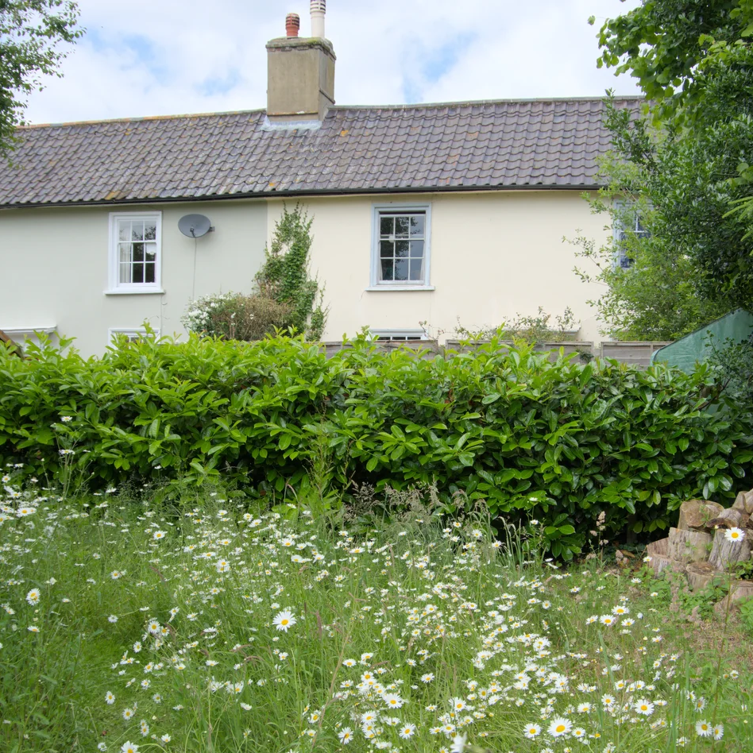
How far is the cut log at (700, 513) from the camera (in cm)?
487.5
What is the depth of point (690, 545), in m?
4.758
